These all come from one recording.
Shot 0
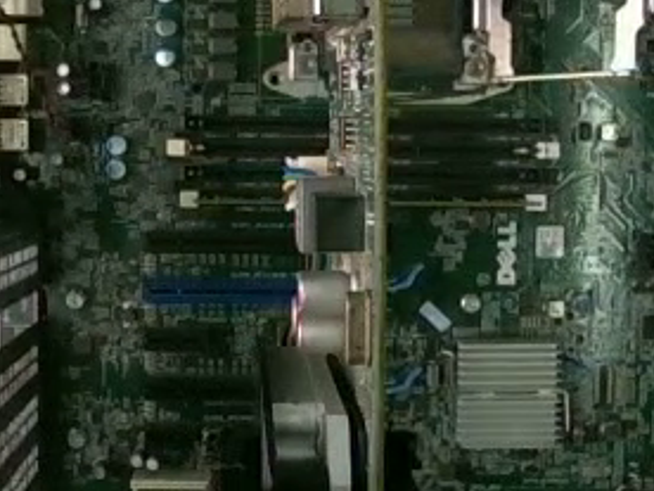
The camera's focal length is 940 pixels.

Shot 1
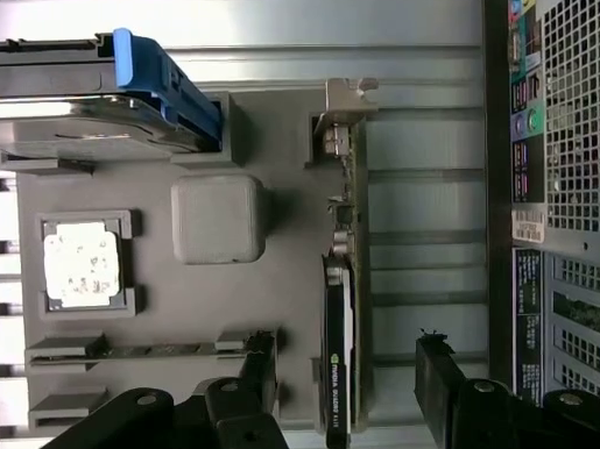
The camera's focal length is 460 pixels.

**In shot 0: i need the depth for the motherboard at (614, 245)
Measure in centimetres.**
Approximately 39.8 cm

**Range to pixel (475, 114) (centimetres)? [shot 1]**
Approximately 28.6 cm

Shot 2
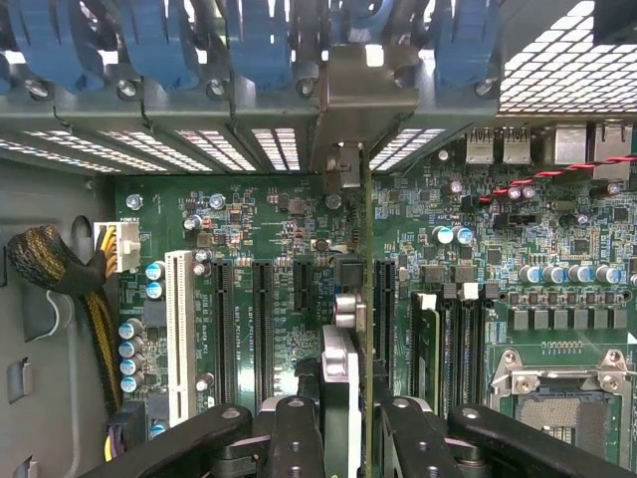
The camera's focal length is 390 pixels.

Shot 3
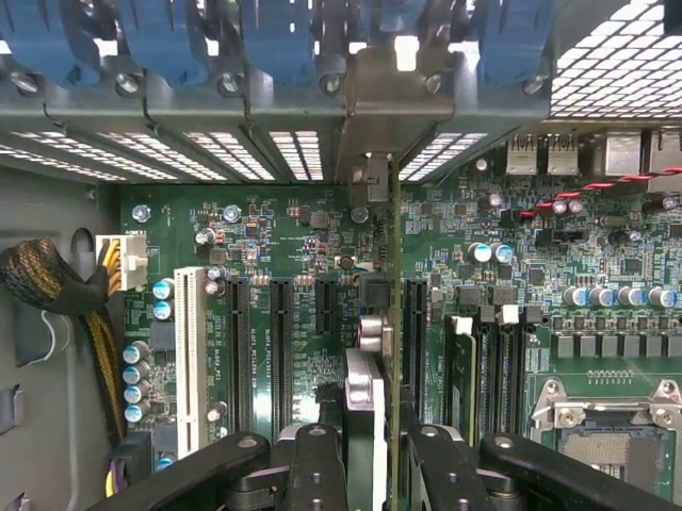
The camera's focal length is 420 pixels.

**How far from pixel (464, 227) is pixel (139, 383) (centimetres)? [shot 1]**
Approximately 22.9 cm

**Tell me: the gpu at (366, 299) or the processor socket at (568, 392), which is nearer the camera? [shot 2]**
The gpu

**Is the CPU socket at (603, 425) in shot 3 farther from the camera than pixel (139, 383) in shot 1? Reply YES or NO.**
NO

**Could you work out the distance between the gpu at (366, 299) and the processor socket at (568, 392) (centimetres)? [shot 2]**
Approximately 14.9 cm

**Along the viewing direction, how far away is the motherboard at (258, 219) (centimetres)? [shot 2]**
Approximately 19.9 cm

